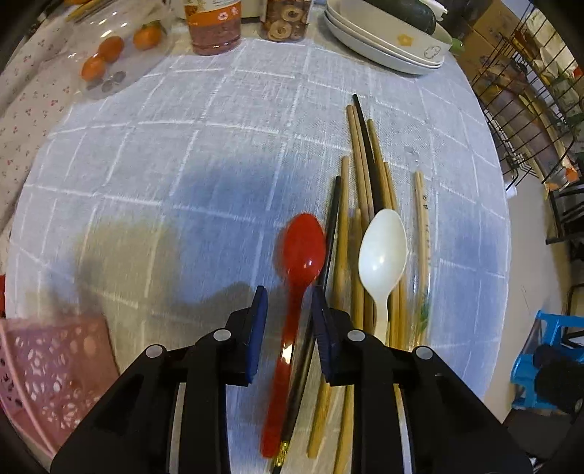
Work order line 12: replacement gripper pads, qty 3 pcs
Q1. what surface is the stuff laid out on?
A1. It's on a table with a pale blue-grey checked covering.

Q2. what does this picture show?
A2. A dark gripper is over a red spoon, with a white spoon and a bunch of thin sticks lying next to it.

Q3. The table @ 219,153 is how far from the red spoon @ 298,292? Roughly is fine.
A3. 110 millimeters

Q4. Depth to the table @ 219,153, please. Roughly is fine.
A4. 148 millimeters

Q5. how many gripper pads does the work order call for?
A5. It calls for 3 pcs.

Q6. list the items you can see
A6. A red spoon, a white spoon, several chopstick-like sticks, stacked white dishes, small jars, some orange fruit, a pink basket and a dark wire rack.

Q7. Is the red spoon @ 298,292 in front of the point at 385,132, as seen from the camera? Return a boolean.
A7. true

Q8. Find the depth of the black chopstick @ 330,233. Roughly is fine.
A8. 148 millimeters

